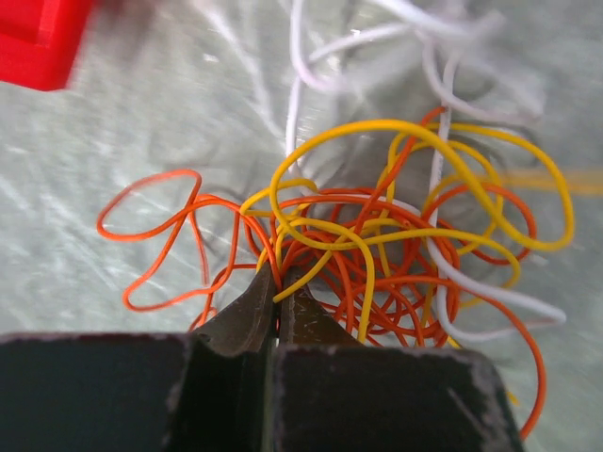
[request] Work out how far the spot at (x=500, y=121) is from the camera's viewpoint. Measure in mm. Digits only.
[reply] 103
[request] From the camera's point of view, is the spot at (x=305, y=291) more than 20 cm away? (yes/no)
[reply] no
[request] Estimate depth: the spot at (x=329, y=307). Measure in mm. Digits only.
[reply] 149
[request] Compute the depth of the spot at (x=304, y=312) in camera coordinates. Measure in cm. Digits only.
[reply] 9.4
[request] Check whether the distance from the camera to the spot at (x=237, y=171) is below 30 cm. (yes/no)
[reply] yes
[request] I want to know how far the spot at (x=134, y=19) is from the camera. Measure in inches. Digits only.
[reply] 4.8
